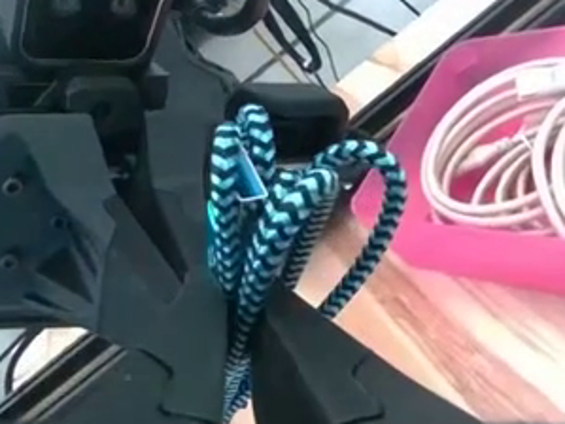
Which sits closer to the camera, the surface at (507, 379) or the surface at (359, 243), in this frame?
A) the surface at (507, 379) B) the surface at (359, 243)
A
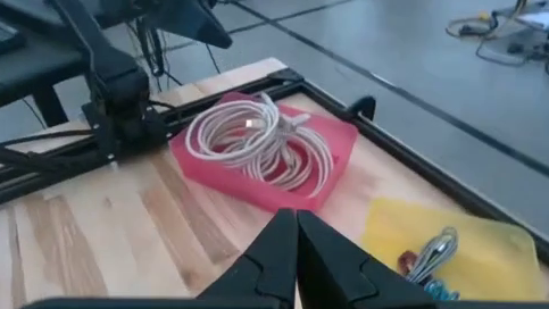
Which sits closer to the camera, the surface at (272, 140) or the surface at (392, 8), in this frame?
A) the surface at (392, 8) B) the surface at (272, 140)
B
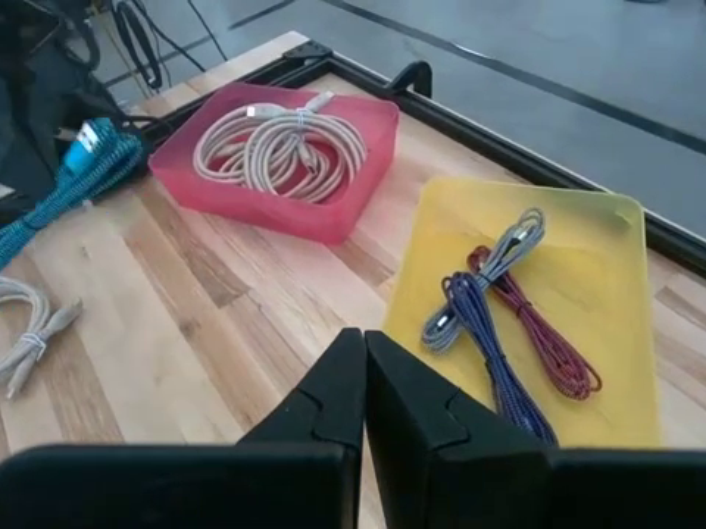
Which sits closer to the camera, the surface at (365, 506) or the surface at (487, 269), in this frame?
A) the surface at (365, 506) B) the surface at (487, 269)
A
